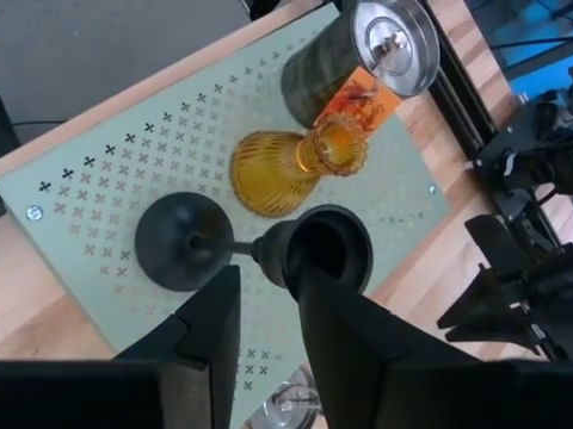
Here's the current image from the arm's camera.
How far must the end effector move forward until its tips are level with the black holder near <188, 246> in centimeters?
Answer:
14.3
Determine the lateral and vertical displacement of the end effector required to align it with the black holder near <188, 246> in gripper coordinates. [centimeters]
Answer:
4.3 left and 5.2 down
